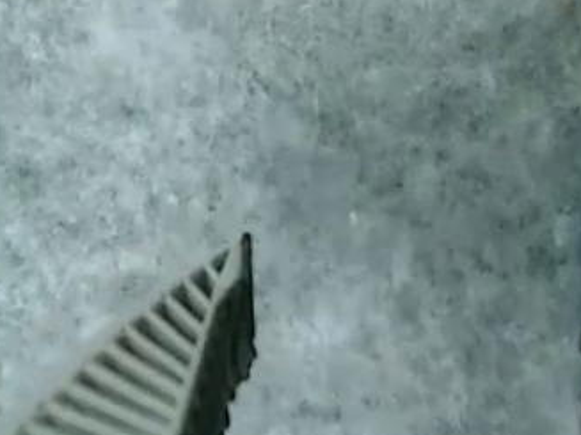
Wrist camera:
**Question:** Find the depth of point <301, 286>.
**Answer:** about 15 cm

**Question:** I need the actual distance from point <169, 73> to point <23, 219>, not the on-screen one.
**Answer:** about 4 cm

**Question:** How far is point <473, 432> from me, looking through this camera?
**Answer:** about 15 cm

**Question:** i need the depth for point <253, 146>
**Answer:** about 14 cm

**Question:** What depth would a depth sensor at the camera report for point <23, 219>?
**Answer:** about 15 cm

